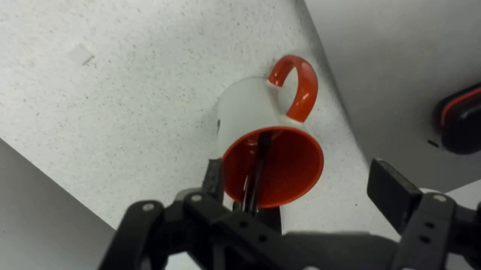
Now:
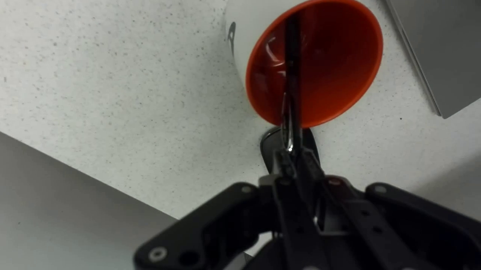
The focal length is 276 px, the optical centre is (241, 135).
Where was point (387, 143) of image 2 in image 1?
[342, 223]
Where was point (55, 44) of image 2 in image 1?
[86, 97]
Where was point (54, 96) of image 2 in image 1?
[72, 133]
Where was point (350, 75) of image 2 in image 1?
[306, 177]
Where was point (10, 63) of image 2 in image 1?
[46, 104]
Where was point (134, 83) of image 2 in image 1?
[140, 136]
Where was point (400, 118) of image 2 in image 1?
[356, 204]
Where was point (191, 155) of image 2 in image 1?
[172, 200]
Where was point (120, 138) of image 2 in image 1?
[115, 176]
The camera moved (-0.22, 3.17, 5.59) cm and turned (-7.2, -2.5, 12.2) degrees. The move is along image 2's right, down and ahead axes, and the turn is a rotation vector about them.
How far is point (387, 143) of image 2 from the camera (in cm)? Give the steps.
In image 1: (342, 223)
Lens distortion: small
Without the rotation = (342, 223) rotated by (7.2, 2.5, -12.2) degrees = (366, 163)
Parallax in x = 366 − 387 = -21 px
Pixels from centre = 366 − 241 = 125 px
Depth = (focal length × move right − pixels from centre × move ahead) / parallax = (276 × (-0.22) − 125 × 5.59) / (-21) = (-60.72 − 698.75) / (-21) = -759.47 / (-21) = 36.2 cm
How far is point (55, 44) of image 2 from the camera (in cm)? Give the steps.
In image 1: (86, 97)
Lens distortion: small
Without the rotation = (86, 97) rotated by (7.2, 2.5, -12.2) degrees = (91, 95)
Parallax in y = 95 − 44 = 51 px
Pixels from centre = 95 − 135 = -40 px
Depth = (focal length × move down − pixels from centre × move ahead) / parallax = (276 × 3.17 − (-40) × 5.59) / 51 = (874.92 − (-223.6)) / 51 = 1098.52 / 51 = 21.5 cm
